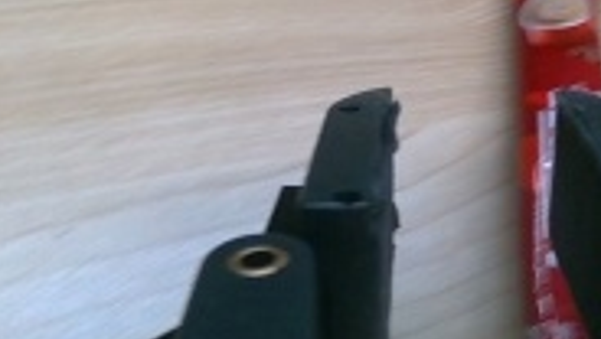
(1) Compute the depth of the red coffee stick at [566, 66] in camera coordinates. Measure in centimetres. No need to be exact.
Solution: 15 centimetres from the camera.
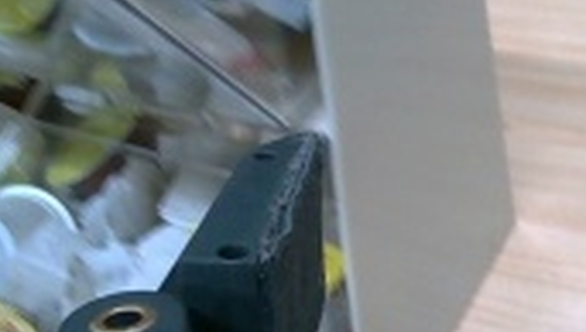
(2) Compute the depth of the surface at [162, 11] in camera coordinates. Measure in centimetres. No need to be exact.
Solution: 19 centimetres from the camera.
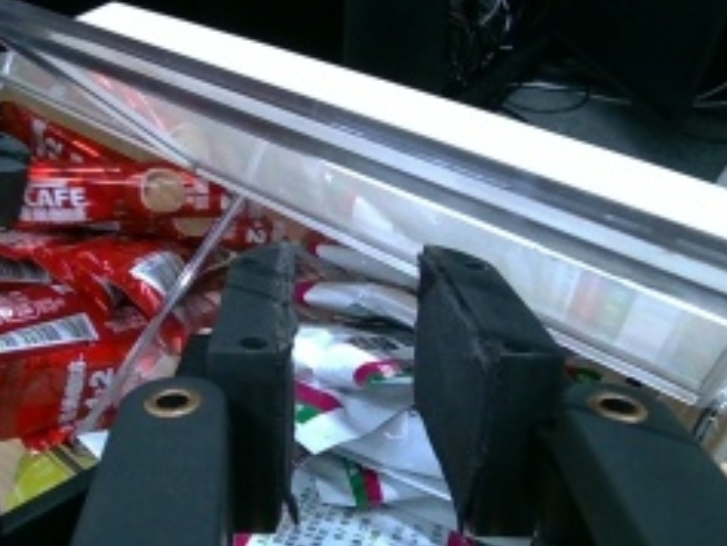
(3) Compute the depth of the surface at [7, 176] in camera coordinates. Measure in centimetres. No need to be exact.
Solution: 19 centimetres from the camera.
